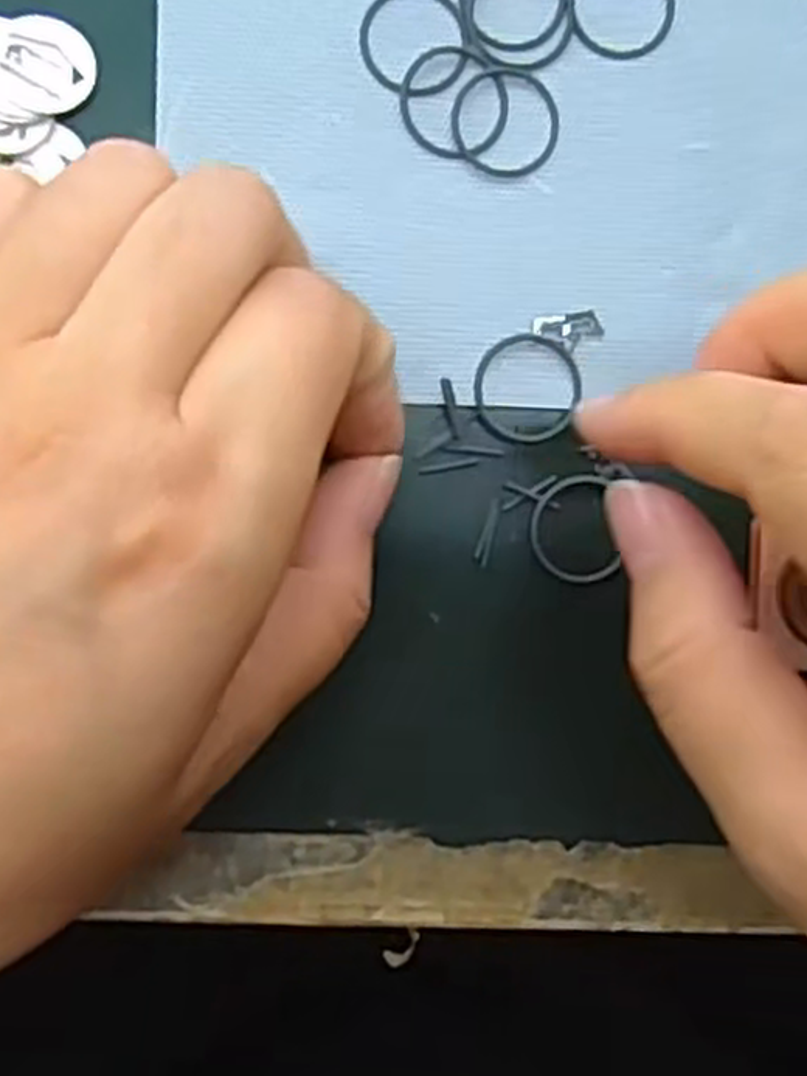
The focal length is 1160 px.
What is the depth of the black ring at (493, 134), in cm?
21.8
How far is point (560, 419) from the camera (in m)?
0.21
